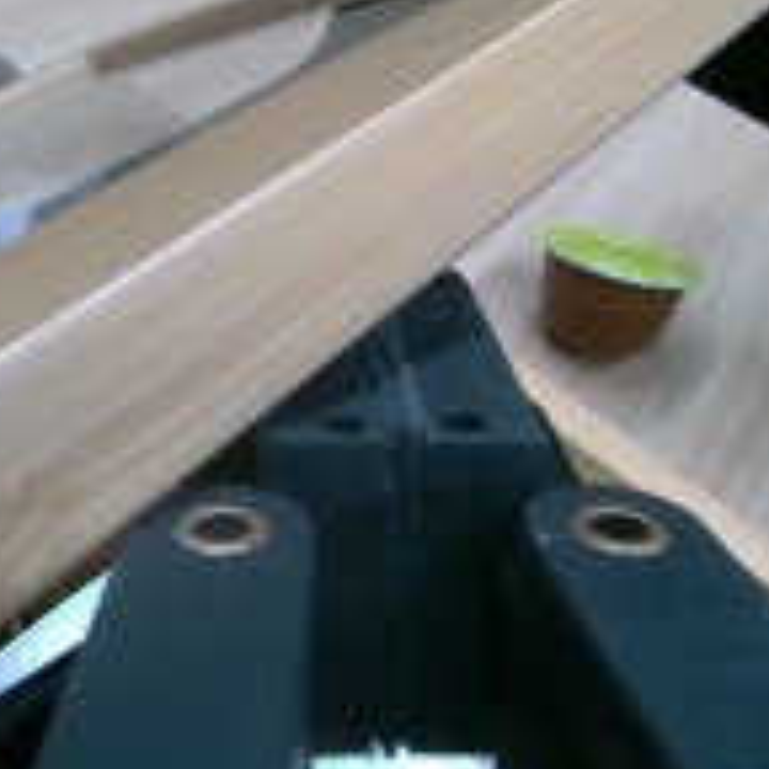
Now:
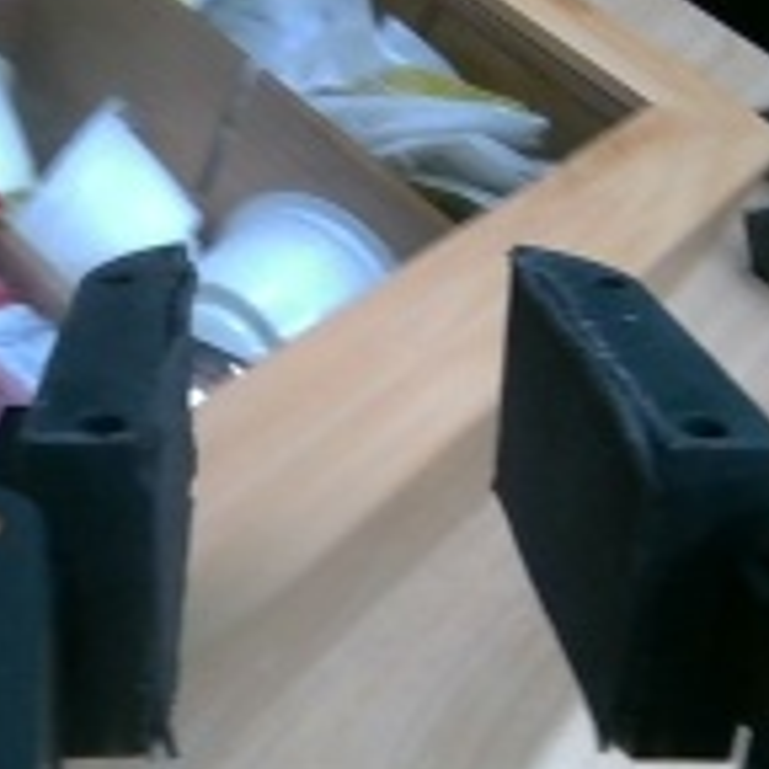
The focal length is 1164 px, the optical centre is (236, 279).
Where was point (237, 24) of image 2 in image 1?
hidden
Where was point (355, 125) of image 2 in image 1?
hidden
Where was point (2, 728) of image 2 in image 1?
on the gripper
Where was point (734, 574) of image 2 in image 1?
on the gripper
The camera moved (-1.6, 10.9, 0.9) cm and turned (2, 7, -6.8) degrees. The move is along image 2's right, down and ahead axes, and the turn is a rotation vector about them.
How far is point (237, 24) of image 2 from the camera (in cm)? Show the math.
In image 1: hidden, so can't triangulate
Estimated depth ≈ 25.5 cm
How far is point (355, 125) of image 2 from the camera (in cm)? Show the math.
In image 1: hidden, so can't triangulate
Estimated depth ≈ 22.4 cm
